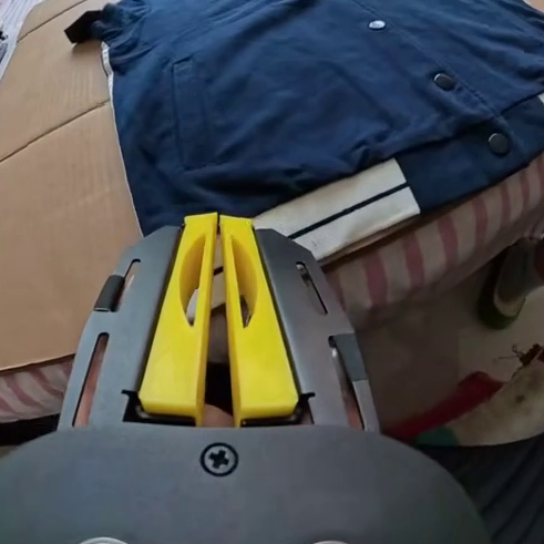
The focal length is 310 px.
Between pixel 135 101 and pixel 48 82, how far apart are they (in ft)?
0.971

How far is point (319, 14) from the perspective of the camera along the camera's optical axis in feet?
1.158

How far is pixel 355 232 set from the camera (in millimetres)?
263

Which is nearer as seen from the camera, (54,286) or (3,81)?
(54,286)

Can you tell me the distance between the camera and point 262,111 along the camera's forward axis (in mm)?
300

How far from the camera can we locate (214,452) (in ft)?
0.184

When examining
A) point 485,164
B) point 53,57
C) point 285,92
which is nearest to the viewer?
point 485,164

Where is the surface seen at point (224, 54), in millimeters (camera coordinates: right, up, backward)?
(-53, 280, -338)

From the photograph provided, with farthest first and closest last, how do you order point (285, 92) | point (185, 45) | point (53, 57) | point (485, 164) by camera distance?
point (53, 57), point (185, 45), point (285, 92), point (485, 164)

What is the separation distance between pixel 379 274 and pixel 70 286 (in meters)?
0.301

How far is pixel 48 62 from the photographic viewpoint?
0.442 meters

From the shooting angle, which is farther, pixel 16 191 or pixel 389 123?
pixel 16 191

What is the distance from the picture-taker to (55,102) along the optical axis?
1.233ft

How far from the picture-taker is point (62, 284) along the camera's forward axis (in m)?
0.270

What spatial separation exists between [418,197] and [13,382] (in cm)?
46.4

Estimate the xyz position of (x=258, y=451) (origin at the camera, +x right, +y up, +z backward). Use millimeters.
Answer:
(-1, -35, -56)

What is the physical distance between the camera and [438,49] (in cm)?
31.2

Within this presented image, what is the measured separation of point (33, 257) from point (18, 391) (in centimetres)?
16.6

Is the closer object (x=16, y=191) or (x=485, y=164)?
(x=485, y=164)

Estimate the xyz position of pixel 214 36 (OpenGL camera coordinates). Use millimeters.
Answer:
(-71, 338, -360)

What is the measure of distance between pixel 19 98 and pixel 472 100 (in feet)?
2.458

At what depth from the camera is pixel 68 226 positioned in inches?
11.45

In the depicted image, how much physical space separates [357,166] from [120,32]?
0.475 m
